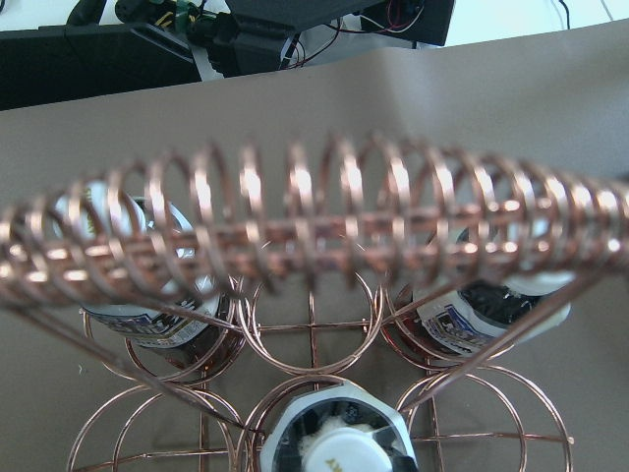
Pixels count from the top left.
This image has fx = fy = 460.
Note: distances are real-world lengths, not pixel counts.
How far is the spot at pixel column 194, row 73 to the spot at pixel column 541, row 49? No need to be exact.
Approximately 36 centimeters
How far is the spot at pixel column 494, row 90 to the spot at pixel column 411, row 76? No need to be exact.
Approximately 8 centimeters
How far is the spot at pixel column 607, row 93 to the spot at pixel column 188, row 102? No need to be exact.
Approximately 41 centimeters
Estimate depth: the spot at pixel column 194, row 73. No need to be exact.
Approximately 48 centimeters
